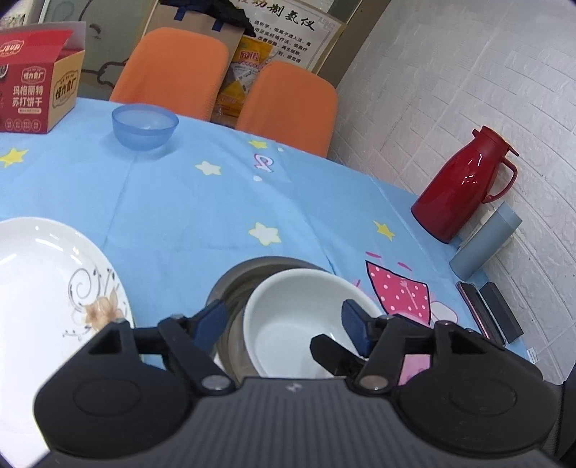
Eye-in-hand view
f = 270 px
The point at (473, 277) and the blue-clothed bench near (216, 208) differ in depth, and the closer of them is the blue-clothed bench near (216, 208).
In camera coordinates, the point at (294, 335) has a depth of 21.4 cm.
Of the point at (301, 356) and the point at (243, 19), the lower depth value goes to the point at (301, 356).
In this photo, of the point at (261, 325) and the point at (172, 347), the more distant one is the point at (261, 325).
As the crow flies, the point at (473, 277) to the blue-clothed bench near (216, 208) is 55.5 cm.
Measured from the camera, the point at (298, 326) is 22.1 cm away.
